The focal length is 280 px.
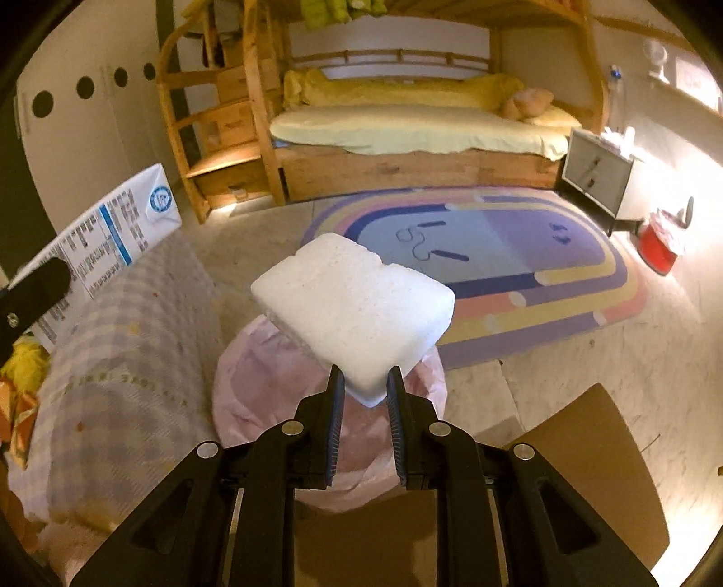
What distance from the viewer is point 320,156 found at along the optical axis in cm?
106.0

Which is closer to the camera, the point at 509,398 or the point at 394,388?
the point at 394,388

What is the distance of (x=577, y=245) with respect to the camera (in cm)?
88.7

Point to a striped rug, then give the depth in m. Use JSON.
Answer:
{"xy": [519, 262], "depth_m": 0.830}

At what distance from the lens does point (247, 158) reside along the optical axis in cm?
104.8

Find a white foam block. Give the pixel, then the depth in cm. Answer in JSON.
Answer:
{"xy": [352, 306], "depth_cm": 13.2}

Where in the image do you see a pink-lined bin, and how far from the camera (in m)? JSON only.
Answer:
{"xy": [253, 361], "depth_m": 0.355}

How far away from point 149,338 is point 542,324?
83.2 centimetres

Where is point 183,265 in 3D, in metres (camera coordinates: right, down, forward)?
(-0.327, -0.076, 0.421)

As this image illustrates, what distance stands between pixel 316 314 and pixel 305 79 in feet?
6.751

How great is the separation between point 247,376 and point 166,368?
0.403ft

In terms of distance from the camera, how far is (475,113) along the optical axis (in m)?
1.337

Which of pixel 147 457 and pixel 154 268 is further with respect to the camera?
pixel 154 268

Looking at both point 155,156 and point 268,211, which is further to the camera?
point 155,156

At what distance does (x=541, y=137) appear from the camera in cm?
101.4

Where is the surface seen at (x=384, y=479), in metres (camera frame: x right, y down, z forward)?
(0.019, 0.168, 0.234)

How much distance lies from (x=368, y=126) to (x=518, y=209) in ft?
2.474

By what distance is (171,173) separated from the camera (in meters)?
1.632

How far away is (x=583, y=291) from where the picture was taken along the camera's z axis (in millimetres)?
719

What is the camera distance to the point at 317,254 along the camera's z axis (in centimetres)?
15.5
